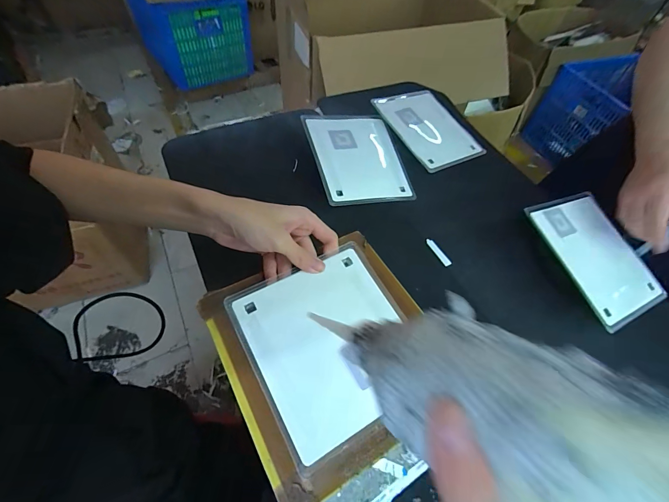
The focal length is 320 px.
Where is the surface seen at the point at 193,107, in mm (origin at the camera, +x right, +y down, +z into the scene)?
(-761, -772, 1719)

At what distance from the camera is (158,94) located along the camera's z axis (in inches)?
67.88

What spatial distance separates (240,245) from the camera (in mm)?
341

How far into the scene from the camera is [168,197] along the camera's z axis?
313 mm

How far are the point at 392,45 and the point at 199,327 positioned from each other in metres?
1.020

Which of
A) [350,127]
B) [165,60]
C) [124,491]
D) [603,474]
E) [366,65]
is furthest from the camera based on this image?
[165,60]

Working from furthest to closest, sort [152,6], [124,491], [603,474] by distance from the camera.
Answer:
[152,6] > [124,491] > [603,474]

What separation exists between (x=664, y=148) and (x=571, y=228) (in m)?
0.128

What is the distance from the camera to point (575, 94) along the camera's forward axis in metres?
1.397

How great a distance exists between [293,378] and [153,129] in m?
1.773

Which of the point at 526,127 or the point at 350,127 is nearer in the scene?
the point at 350,127

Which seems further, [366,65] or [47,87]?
[47,87]

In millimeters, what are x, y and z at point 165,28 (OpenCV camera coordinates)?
(-770, -1015, 1456)

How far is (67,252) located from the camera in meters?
0.332

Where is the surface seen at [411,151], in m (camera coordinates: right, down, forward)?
(0.126, -0.163, 0.523)

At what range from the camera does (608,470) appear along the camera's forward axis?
0.316 feet

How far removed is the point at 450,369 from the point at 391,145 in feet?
1.486

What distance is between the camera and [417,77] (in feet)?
2.513

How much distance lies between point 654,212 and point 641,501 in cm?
44.4

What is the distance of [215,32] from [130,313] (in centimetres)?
135.5

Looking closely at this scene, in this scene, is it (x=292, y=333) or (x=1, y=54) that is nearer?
(x=292, y=333)

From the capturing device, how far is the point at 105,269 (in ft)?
3.324

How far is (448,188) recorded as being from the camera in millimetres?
510
